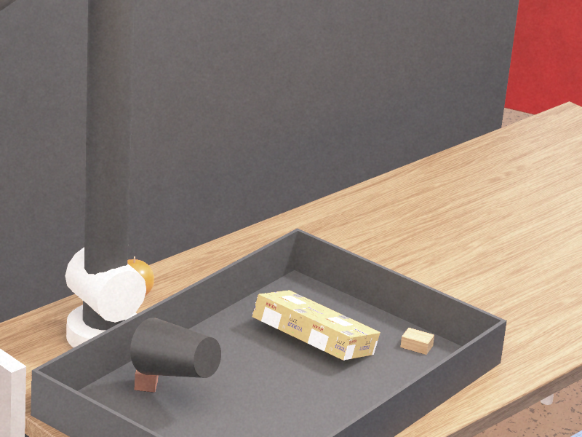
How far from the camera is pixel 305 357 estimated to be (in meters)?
3.082

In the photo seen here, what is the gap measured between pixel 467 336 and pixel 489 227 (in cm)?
41.2

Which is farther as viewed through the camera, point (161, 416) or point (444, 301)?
point (444, 301)

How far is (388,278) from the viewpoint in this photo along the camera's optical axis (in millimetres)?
3194

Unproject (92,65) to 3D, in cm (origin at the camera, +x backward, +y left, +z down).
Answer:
(-285.0, 27.6, -21.2)

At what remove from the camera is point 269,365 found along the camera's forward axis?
3054 mm

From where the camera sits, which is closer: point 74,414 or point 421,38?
point 74,414

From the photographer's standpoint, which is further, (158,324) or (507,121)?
(507,121)

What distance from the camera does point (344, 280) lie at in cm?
325.3

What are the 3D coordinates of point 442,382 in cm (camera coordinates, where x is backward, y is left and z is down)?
(-298.1, -22.0, 23.8)

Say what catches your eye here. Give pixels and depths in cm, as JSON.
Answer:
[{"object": "box", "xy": [316, 325], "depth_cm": 305.9}]

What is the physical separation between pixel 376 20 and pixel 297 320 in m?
0.846

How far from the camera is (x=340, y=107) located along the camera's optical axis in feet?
12.332

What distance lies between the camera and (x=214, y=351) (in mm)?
2883

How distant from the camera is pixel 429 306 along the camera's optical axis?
124.40 inches

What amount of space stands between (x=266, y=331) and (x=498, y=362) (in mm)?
355

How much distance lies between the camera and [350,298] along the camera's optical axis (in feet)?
10.657

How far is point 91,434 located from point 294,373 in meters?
0.358
